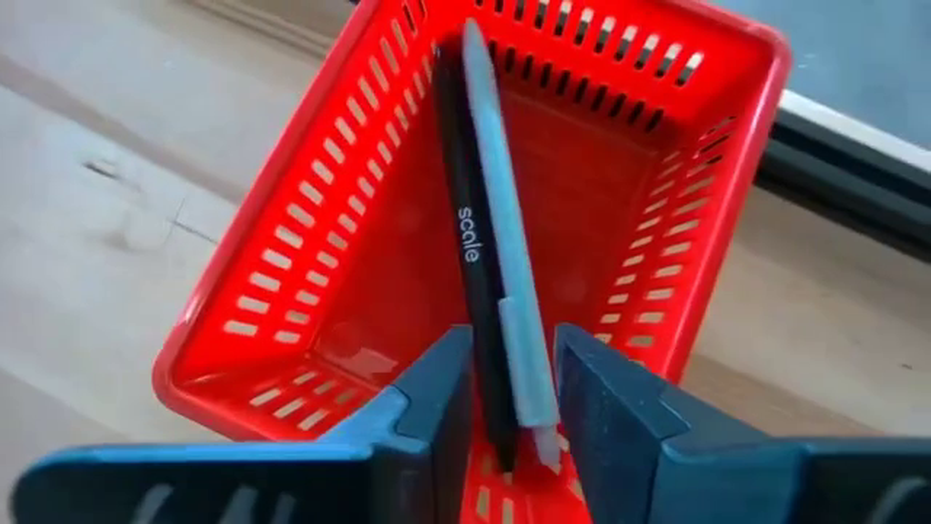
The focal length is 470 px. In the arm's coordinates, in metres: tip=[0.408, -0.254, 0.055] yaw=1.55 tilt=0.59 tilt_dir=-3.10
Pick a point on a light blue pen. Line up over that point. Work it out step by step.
Light blue pen: pixel (506, 249)
Where the gripper would land: (515, 348)
Error right in the picture ≈ -0.002 m
Error up in the picture ≈ 0.029 m
Picture right, in the arm's axes = (cos(yaw), sin(yaw)) = (cos(1.55), sin(1.55)) = (0.021, 1.000)
Picture up, in the arm's axes = (-sin(yaw), cos(yaw)) = (-1.000, 0.021)
Move = error right * picture right + error up * picture up = -0.002 * (0.021, 1.000) + 0.029 * (-1.000, 0.021) = (-0.029, -0.001) m
Goal = tip + move = (0.408, -0.254) + (-0.029, -0.001) = (0.379, -0.255) m
Length of the move = sqrt((-0.029)^2 + (-0.001)^2) = 0.029 m
Already lined up (within 0.02 m)? 0.029 >= 0.02, so no
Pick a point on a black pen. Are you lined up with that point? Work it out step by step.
Black pen: pixel (464, 249)
Where the gripper would land: (515, 348)
Error right in the picture ≈ -0.016 m
Error up in the picture ≈ 0.032 m
Picture right, in the arm's axes = (cos(yaw), sin(yaw)) = (cos(1.55), sin(1.55)) = (0.021, 1.000)
Picture up, in the arm's axes = (-sin(yaw), cos(yaw)) = (-1.000, 0.021)
Move = error right * picture right + error up * picture up = -0.016 * (0.021, 1.000) + 0.032 * (-1.000, 0.021) = (-0.032, -0.015) m
Goal = tip + move = (0.408, -0.254) + (-0.032, -0.015) = (0.376, -0.269) m
Length of the move = sqrt((-0.032)^2 + (-0.015)^2) = 0.035 m
Lined up (within 0.02 m)? 0.035 >= 0.02, so no
